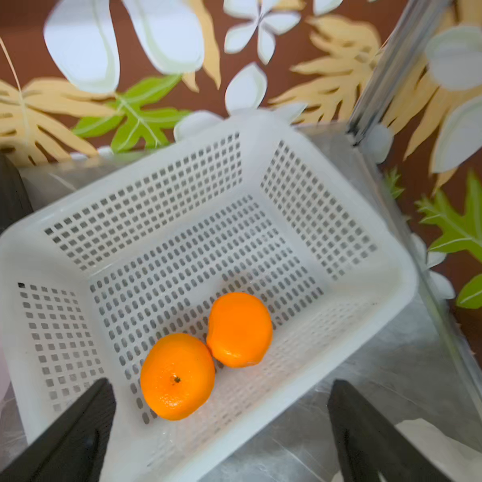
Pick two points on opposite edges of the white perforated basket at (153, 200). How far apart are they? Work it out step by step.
Real size: about 36.0 cm
Edges: (22, 421), (334, 166)
Apparent size = sqrt((334 - 22)^2 + (421 - 166)^2) = 403 px
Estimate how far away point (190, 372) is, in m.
0.259
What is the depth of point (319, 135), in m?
0.484
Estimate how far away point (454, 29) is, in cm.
33.0
